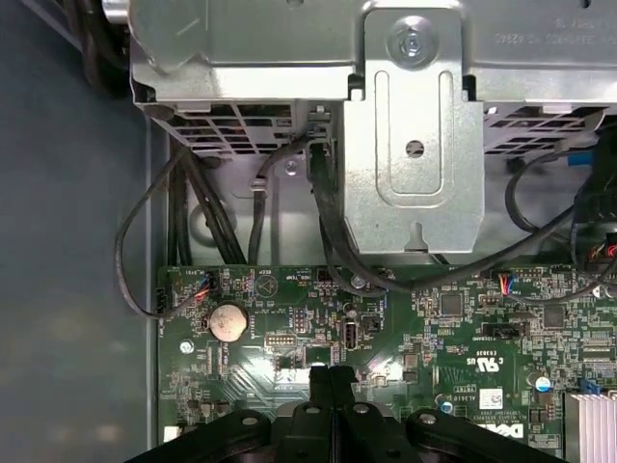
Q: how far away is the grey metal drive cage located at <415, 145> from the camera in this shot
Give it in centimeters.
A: 13.1
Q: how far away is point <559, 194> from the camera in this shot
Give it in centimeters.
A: 22.6
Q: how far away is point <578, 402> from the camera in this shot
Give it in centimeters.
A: 20.2
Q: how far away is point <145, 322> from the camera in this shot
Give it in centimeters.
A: 20.0
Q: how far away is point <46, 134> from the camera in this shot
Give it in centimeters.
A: 12.1
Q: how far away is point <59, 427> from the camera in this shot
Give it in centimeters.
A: 12.8
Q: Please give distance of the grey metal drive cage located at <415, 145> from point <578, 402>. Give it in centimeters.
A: 17.7
